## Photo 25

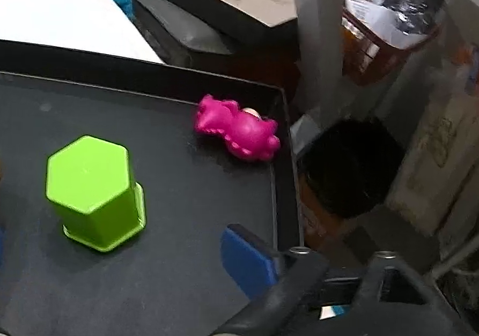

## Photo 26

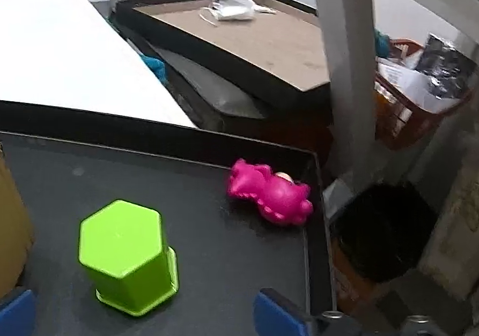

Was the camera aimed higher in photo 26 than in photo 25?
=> yes
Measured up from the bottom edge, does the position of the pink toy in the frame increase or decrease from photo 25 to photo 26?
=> decrease
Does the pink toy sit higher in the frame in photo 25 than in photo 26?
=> yes
